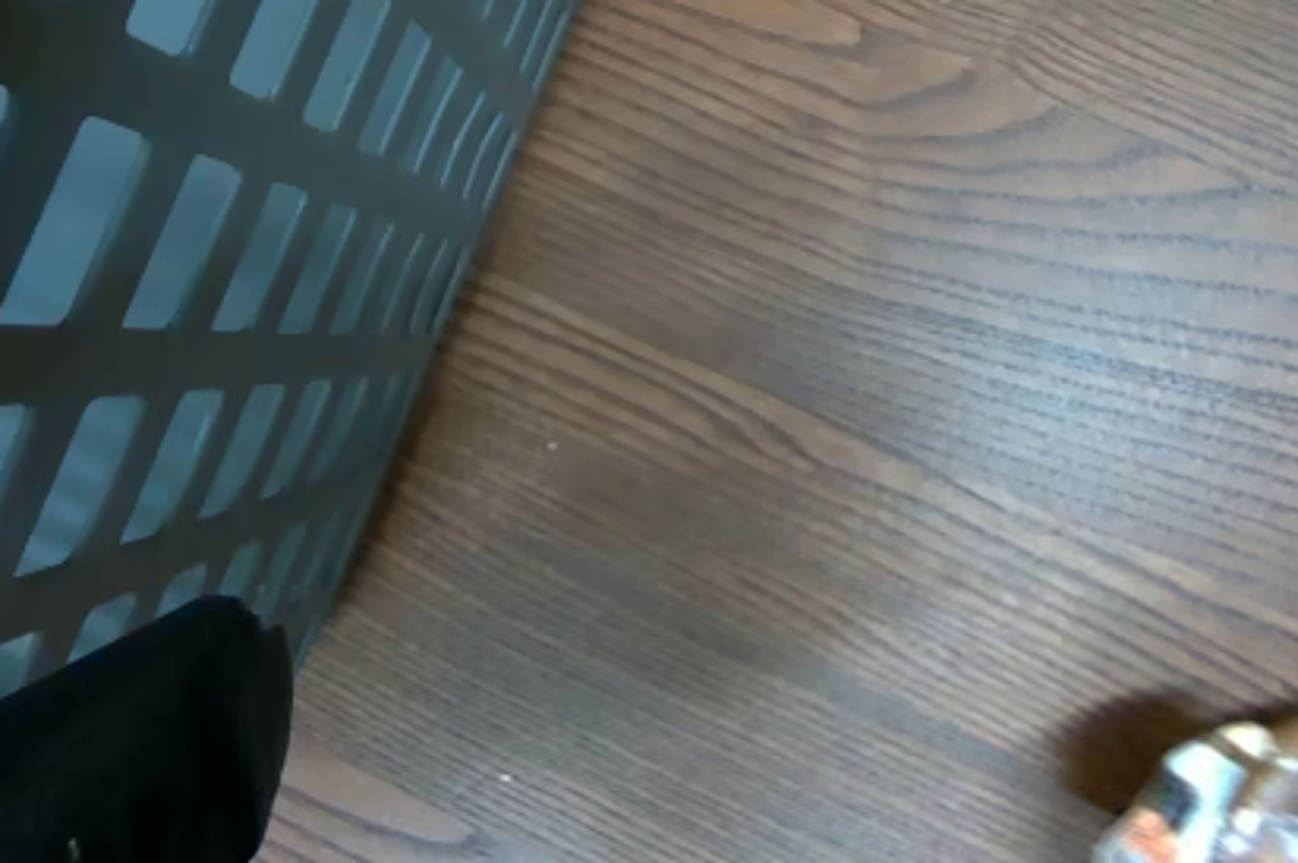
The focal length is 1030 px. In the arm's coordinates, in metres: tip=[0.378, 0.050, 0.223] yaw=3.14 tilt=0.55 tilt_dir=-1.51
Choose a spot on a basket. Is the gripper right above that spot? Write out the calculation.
Basket: pixel (130, 203)
Going straight down, the gripper lands at: (785, 476)
Offset right in the picture ≈ -0.083 m
Offset up in the picture ≈ 0.049 m
Picture right, in the arm's axes = (cos(yaw), sin(yaw)) = (cos(3.14), sin(3.14)) = (-1.000, 0.002)
Picture up, in the arm's axes = (-sin(yaw), cos(yaw)) = (-0.002, -1.000)
Move = offset right × picture right + offset up × picture up = -0.083 × (-1.000, 0.002) + 0.049 × (-0.002, -1.000) = (0.083, -0.049) m
Target = tip + move = (0.378, 0.050) + (0.083, -0.049) = (0.461, 0.001) m
Length of the move = √(0.083² + (-0.049)²) = 0.096 m
Lined up (within 0.02 m)? 0.096 ≥ 0.02, so no
